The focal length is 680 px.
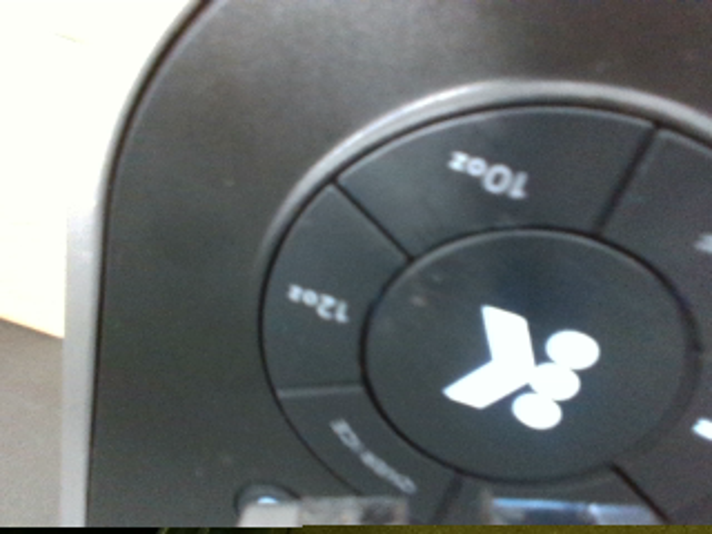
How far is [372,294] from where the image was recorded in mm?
82

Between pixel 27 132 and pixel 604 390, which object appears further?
pixel 27 132

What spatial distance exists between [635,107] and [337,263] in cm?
3.6

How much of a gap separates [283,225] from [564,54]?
3.5 cm

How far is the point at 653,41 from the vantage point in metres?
0.06

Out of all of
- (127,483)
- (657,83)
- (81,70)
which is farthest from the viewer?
(81,70)

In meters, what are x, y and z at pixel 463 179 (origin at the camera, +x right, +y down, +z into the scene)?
(0.010, -0.009, 0.072)

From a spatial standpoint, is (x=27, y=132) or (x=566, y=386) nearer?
(x=566, y=386)

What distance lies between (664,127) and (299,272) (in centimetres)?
4.3

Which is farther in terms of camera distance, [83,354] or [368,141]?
[83,354]

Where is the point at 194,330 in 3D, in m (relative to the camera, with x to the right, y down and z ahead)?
(-0.023, 0.009, 0.091)

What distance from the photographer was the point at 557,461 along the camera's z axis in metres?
0.09

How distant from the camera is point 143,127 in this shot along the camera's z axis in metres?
0.08

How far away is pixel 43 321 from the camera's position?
1.698 ft

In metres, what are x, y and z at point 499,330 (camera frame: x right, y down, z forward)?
(0.016, 0.008, 0.082)

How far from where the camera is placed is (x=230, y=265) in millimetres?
84

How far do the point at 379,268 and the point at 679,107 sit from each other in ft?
0.12

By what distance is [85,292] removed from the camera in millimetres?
91

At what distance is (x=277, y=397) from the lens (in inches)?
3.71

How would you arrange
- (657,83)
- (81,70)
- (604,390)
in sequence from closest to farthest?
1. (657,83)
2. (604,390)
3. (81,70)

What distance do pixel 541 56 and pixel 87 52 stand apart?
1.306 ft

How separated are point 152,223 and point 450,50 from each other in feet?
0.14

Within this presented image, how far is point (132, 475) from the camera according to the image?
0.361 feet
